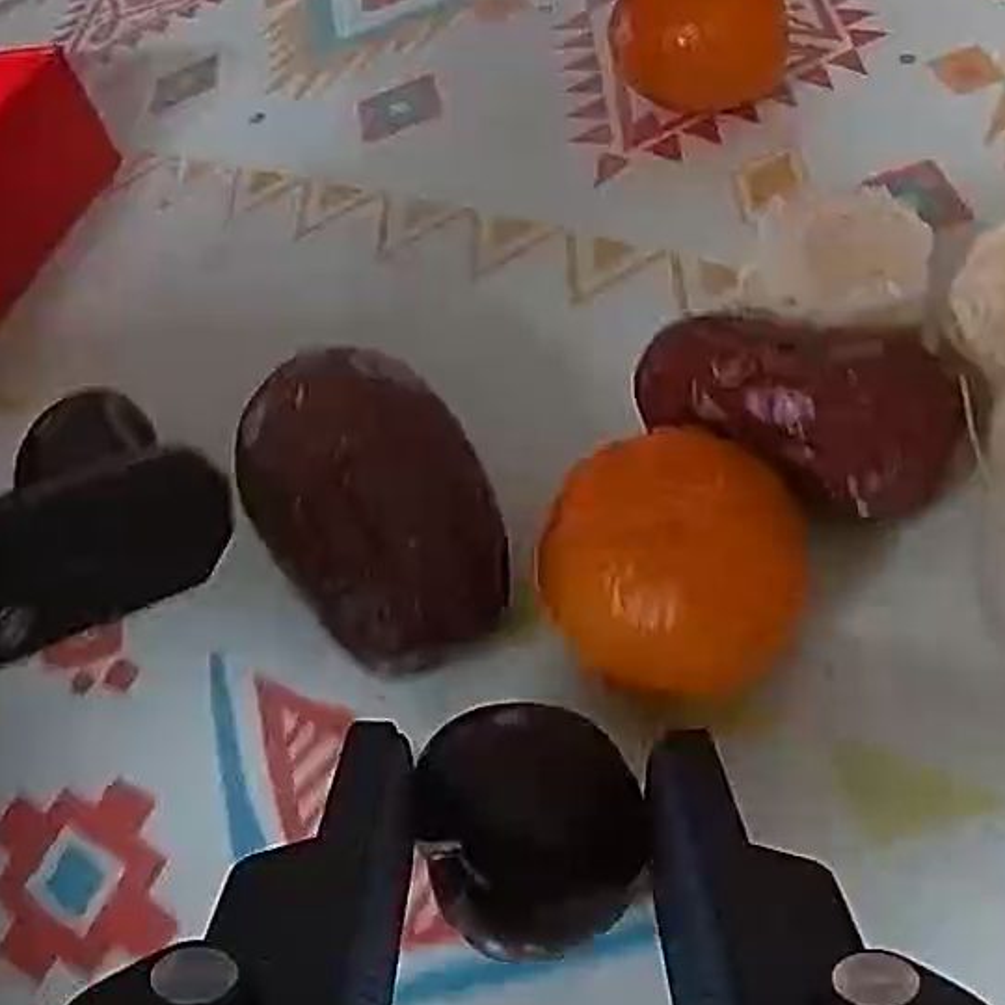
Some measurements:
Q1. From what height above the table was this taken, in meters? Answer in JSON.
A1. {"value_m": 0.135}

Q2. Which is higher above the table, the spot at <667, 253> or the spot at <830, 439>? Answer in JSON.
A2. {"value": "spot at <830, 439>"}

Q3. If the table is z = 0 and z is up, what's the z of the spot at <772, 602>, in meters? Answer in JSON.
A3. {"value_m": 0.020}

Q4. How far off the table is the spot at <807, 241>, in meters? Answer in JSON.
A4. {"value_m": 0.018}

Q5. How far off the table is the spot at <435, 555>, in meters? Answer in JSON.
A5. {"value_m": 0.022}

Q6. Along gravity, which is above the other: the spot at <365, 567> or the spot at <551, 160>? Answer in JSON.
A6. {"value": "spot at <365, 567>"}

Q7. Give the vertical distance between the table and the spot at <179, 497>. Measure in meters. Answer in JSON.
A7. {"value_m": 0.038}

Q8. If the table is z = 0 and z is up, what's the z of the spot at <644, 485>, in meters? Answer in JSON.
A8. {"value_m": 0.027}

